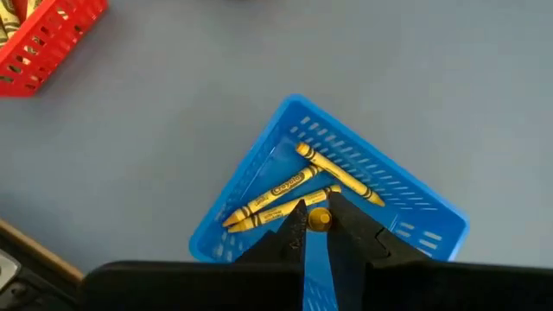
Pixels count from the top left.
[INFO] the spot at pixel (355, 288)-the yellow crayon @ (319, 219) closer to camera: The spot at pixel (355, 288)
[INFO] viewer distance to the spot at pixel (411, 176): 18.2 cm
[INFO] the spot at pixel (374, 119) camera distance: 24.5 cm
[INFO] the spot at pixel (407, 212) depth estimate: 22.8 cm
